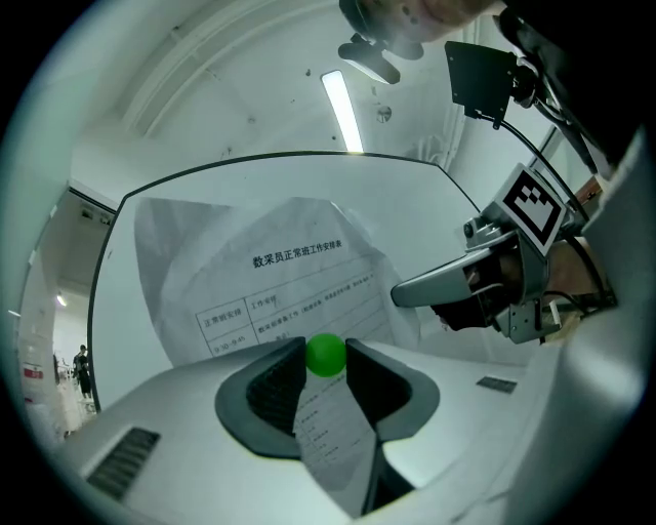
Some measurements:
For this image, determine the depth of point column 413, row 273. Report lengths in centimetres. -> approx. 28.0 centimetres
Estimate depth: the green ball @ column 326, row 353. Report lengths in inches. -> approx. 4.2 inches
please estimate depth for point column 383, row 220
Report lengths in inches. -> approx. 13.0 inches
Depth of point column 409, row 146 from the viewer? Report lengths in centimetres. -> approx. 238.5 centimetres
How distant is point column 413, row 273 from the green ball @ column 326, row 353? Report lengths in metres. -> approx. 0.246 metres
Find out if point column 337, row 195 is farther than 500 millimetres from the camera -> nope
